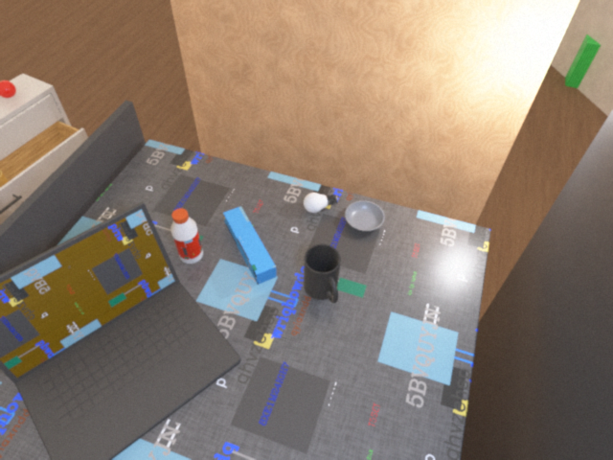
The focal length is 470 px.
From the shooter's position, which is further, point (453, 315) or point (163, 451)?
point (453, 315)

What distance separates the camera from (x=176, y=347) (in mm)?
872

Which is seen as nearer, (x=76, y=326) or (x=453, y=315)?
(x=76, y=326)

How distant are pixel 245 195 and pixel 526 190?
1.810m

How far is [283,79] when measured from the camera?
126.2cm

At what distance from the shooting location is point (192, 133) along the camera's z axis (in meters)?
2.648

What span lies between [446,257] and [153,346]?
2.077 ft

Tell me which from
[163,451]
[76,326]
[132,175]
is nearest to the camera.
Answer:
[163,451]

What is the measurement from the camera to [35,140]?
1.930 m

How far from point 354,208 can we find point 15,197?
1.367 m

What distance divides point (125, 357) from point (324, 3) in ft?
2.837

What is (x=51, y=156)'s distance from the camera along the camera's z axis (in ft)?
5.974

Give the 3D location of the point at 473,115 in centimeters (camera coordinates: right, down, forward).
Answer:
(41.1, -28.1, 115.3)

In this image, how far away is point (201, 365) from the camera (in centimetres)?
85.2

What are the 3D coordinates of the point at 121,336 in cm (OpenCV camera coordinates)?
(-34.9, 20.1, 88.3)

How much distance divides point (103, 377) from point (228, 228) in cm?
39.4

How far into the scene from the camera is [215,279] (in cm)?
98.4

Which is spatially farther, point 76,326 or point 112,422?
point 76,326

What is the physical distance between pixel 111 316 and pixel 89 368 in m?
0.099

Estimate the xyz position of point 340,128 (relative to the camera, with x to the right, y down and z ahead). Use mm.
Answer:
(96, -285, 1322)

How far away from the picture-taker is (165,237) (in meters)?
1.052

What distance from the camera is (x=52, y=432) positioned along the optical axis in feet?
2.540

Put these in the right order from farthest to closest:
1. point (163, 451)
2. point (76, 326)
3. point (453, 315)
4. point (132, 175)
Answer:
point (132, 175) → point (453, 315) → point (76, 326) → point (163, 451)
